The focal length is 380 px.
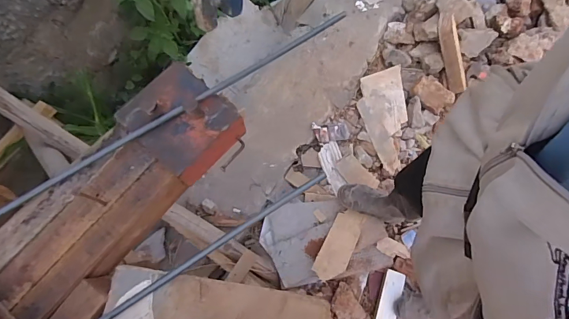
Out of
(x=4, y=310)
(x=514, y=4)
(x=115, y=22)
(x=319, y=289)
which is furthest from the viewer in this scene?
(x=115, y=22)

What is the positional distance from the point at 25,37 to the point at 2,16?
136 mm

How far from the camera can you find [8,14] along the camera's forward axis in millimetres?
1281

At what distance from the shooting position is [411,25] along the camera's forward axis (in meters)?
1.512

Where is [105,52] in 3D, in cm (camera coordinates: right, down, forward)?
(-79.2, -47.4, 168.0)

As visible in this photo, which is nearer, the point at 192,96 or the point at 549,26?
the point at 192,96

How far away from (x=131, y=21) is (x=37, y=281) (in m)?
1.473

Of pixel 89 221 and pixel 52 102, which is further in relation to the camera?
pixel 52 102

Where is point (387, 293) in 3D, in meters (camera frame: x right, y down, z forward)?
(0.355, 0.457, 1.291)

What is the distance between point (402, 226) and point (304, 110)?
0.556 meters

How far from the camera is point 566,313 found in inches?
7.57

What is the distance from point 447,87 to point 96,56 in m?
1.480

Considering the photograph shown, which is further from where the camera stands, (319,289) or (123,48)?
(123,48)

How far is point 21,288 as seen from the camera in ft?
1.197

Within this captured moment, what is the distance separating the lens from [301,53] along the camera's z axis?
4.962 feet

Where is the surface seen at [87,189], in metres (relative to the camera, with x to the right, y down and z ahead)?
(-0.197, 0.030, 0.385)

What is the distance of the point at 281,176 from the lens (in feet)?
4.589

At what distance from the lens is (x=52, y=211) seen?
14.93 inches

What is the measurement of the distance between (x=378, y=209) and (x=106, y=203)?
1.046 m

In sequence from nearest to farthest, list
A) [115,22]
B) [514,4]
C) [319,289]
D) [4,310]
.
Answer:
[4,310] < [319,289] < [514,4] < [115,22]

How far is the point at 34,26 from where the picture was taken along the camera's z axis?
1.370 m

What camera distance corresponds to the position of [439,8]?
1410 millimetres

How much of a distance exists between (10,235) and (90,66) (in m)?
1.490
